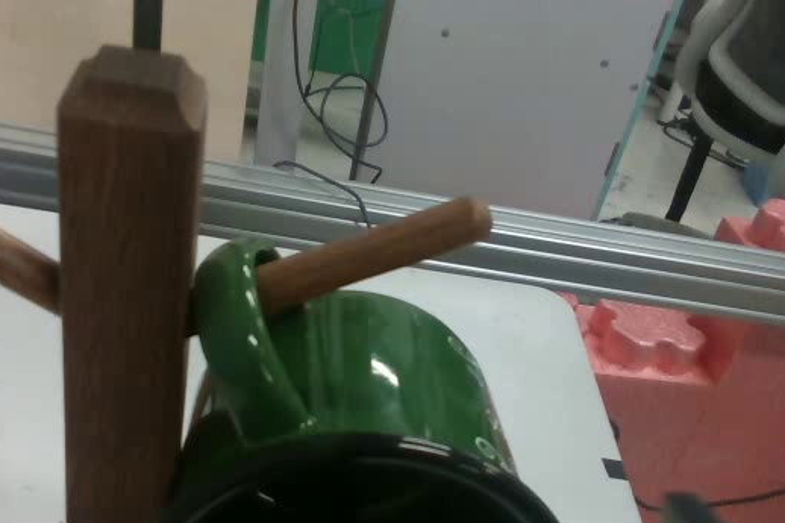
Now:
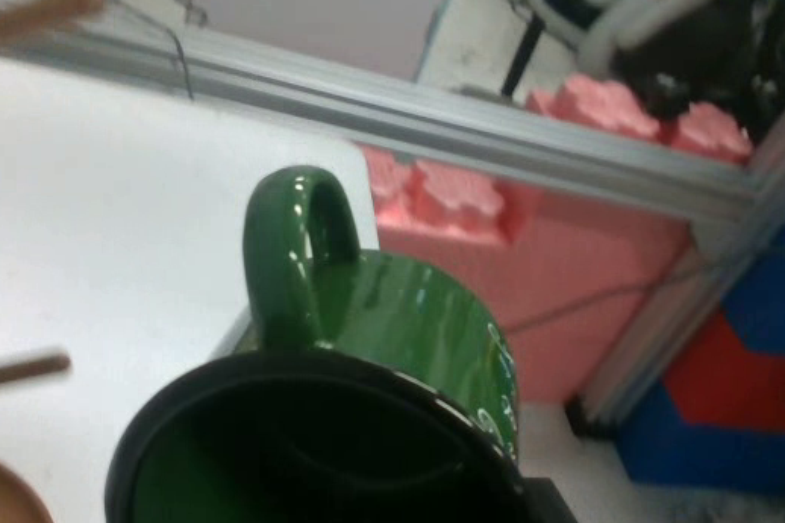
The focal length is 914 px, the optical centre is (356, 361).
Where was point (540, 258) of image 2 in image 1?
[749, 396]
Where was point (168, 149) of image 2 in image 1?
hidden
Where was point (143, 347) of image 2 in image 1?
out of view
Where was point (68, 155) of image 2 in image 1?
hidden
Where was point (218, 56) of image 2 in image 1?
[401, 211]
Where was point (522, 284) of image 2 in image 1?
[729, 425]
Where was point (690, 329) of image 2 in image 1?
out of view
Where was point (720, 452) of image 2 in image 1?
out of view
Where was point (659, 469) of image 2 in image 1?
out of view
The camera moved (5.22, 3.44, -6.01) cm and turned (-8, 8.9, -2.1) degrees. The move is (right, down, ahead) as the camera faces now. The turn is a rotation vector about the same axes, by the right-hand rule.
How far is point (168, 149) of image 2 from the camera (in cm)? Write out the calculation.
Match in image 1: hidden, so can't triangulate
Depth by eye ≈ 72.7 cm
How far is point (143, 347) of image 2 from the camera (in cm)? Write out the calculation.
Match in image 1: out of view, so can't triangulate
Depth by eye ≈ 56.5 cm
